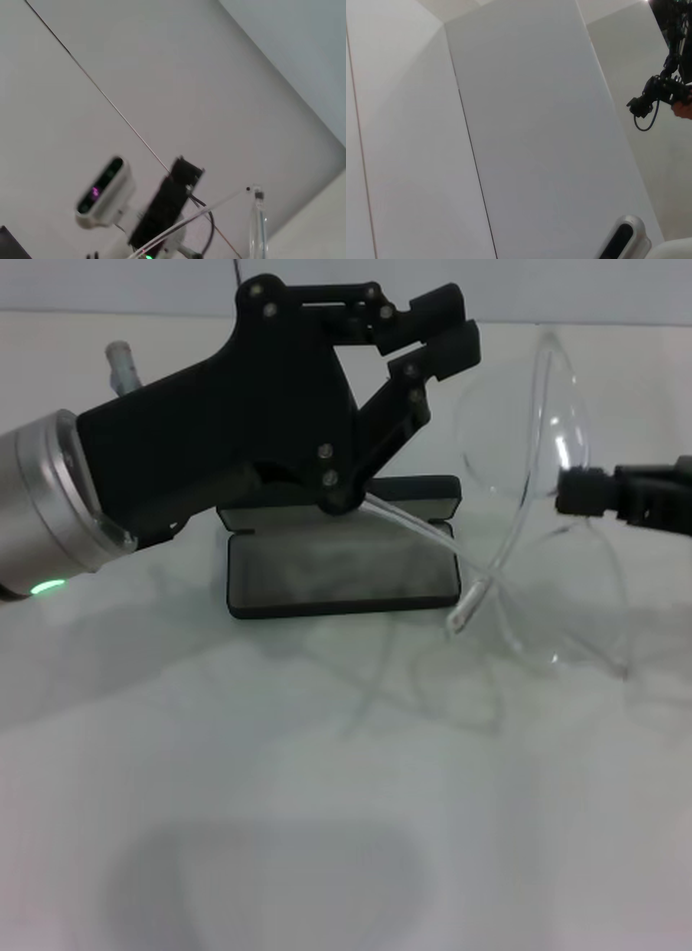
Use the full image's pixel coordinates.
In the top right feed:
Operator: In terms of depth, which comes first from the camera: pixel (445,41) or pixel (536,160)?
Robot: pixel (536,160)
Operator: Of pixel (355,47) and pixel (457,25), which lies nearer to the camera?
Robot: pixel (355,47)
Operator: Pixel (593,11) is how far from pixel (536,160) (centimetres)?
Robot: 205.5
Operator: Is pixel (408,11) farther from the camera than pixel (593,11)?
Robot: no
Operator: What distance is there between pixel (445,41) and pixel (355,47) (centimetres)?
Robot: 39.2
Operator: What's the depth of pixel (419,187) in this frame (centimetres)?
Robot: 64.2
